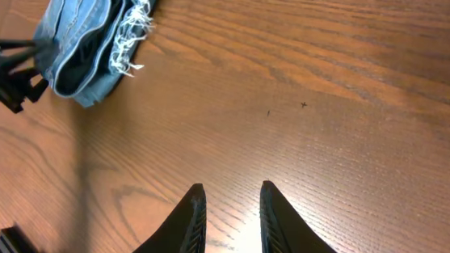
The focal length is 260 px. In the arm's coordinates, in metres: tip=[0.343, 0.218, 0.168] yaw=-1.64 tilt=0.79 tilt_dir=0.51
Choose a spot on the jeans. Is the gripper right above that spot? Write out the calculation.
Jeans: at (96, 20)
Where the gripper would land: (321, 178)
Offset right in the image ~ -0.272 m
Offset up in the image ~ 0.203 m
Image right, in the arm's axes = (cos(yaw), sin(yaw)) = (cos(-1.64), sin(-1.64)) = (-0.069, -0.998)
Image up, in the arm's axes = (-sin(yaw), cos(yaw)) = (0.998, -0.069)
Move = offset right * image right + offset up * image up = -0.272 * (-0.069, -0.998) + 0.203 * (0.998, -0.069) = (0.221, 0.257) m
Target = tip + move = (0.343, 0.218) + (0.221, 0.257) = (0.564, 0.475) m
Distance to move = sqrt(0.221**2 + 0.257**2) = 0.339 m
Lined up (within 0.02 m)? 0.339 >= 0.02, so no
